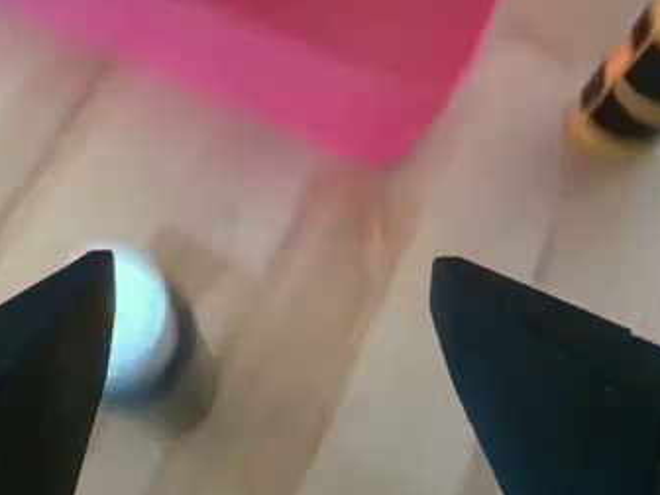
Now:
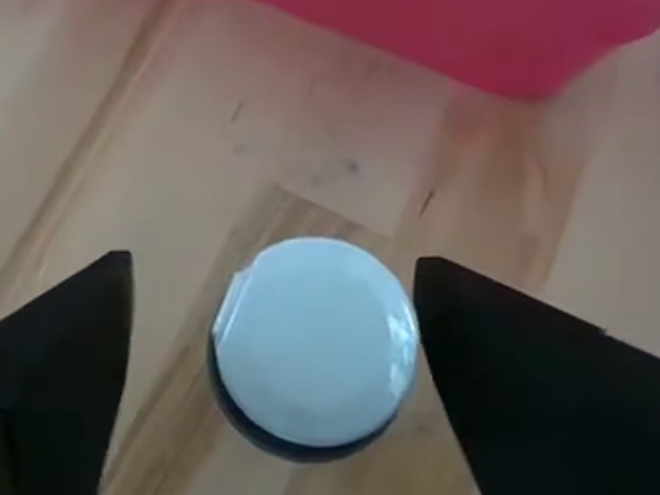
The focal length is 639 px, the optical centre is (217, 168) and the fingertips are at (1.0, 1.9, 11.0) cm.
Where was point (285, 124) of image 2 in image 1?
[184, 181]
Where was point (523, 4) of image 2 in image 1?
[338, 98]
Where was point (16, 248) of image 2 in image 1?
out of view
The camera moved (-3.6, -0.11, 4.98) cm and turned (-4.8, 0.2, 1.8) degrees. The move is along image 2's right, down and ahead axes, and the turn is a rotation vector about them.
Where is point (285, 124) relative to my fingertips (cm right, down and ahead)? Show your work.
In image 1: (184, 181)
Lens distortion: small
With the camera's turn undone = (184, 181) rotated by (4.8, -0.2, -1.8) degrees = (181, 128)
Parallax in x = 181 − 285 = -104 px
Pixels from centre = 181 − 217 = -36 px
Depth = (focal length × move right − pixels from centre × move ahead) / parallax = (639 × (-3.6) − (-36) × 4.98) / (-104) = (-2300.4 − (-179.28)) / (-104) = -2121.12 / (-104) = 20.4 cm
Right of the camera = (x − centre x) × depth / focal length = (285 − 217) × 20.4 / 639 = 2.2 cm
Down from the camera = (y − centre y) × depth / focal length = (124 − 168) × 20.4 / 639 = -1.4 cm
Offset = (right, down, depth) − fingertips = (2.2, -1.4, 20.4) − (1.0, 1.9, 11.0) = (1.2, -3.3, 9.4) cm
Between the fingers? no
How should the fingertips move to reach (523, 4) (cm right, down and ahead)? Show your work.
In image 1: (338, 98)
Lens distortion: small
With the camera's turn undone = (338, 98) rotated by (4.8, -0.2, -1.8) degrees = (334, 39)
Parallax in x = 334 − 523 = -189 px
Pixels from centre = 334 − 217 = 117 px
Depth = (focal length × move right − pixels from centre × move ahead) / parallax = (639 × (-3.6) − 117 × 4.98) / (-189) = (-2300.4 − 582.66) / (-189) = -2883.06 / (-189) = 15.3 cm
Right of the camera = (x − centre x) × depth / focal length = (523 − 217) × 15.3 / 639 = 7.3 cm
Down from the camera = (y − centre y) × depth / focal length = (4 − 168) × 15.3 / 639 = -3.9 cm
Offset = (right, down, depth) − fingertips = (7.3, -3.9, 15.3) − (1.0, 1.9, 11.0) = (6.3, -5.8, 4.3) cm
Between the fingers? no
